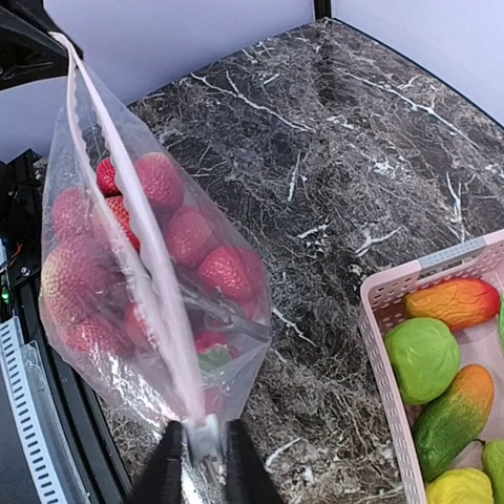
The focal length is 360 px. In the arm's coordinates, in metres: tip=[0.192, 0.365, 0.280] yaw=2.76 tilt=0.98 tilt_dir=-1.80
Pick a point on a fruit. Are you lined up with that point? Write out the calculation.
Fruit: pixel (422, 349)
Going straight down, the gripper lands at: (205, 435)
Error right in the image ≈ 0.143 m
Error up in the image ≈ 0.055 m
Image right, in the arm's axes = (cos(yaw), sin(yaw)) = (cos(2.76), sin(2.76)) = (-0.928, 0.372)
Image up, in the arm's axes = (-sin(yaw), cos(yaw)) = (-0.372, -0.928)
Move = error right × image right + error up × image up = 0.143 × (-0.928, 0.372) + 0.055 × (-0.372, -0.928) = (-0.153, 0.002) m
Target = tip + move = (0.192, 0.365) + (-0.153, 0.002) = (0.039, 0.367) m
Length of the move = √((-0.153)² + 0.002²) = 0.153 m
Lined up (within 0.02 m)? 0.153 ≥ 0.02, so no
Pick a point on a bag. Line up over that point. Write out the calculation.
Bag: pixel (177, 343)
Going straight down, the gripper lands at: (205, 435)
Error right in the image ≈ -0.007 m
Error up in the image ≈ 0.026 m
Image right, in the arm's axes = (cos(yaw), sin(yaw)) = (cos(2.76), sin(2.76)) = (-0.928, 0.372)
Image up, in the arm's axes = (-sin(yaw), cos(yaw)) = (-0.372, -0.928)
Move = error right × image right + error up × image up = -0.007 × (-0.928, 0.372) + 0.026 × (-0.372, -0.928) = (-0.003, -0.027) m
Target = tip + move = (0.192, 0.365) + (-0.003, -0.027) = (0.189, 0.338) m
Length of the move = √((-0.003)² + (-0.027)²) = 0.027 m
Lined up already (within 0.02 m)? 0.027 ≥ 0.02, so no
